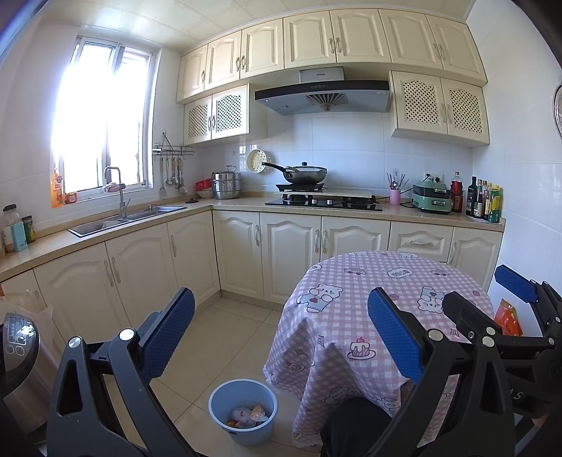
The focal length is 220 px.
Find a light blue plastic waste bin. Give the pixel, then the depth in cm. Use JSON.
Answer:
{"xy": [243, 411], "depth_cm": 66.8}

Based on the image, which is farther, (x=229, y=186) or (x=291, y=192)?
(x=229, y=186)

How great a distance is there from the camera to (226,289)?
172.6cm

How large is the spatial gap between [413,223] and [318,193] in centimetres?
62.1

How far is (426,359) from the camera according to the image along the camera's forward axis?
0.198 ft

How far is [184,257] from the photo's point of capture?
4.407 ft

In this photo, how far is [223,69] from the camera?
1.415 m

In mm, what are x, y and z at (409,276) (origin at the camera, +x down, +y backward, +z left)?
(146, -575, -399)

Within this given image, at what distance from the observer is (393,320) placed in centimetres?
8.8

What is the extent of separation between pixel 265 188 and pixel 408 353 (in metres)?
1.983

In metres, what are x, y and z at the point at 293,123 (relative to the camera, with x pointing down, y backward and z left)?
(-0.929, -1.760, -0.111)

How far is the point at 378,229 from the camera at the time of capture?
1.152 metres

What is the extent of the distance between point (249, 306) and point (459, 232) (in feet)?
5.177

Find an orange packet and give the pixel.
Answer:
[508,318]

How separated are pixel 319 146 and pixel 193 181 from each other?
1285mm

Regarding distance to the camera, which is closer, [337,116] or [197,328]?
[197,328]

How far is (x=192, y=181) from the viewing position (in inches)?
80.67

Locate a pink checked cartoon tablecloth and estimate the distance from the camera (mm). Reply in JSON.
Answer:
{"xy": [355, 292], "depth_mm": 522}

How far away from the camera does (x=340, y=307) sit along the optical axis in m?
0.460
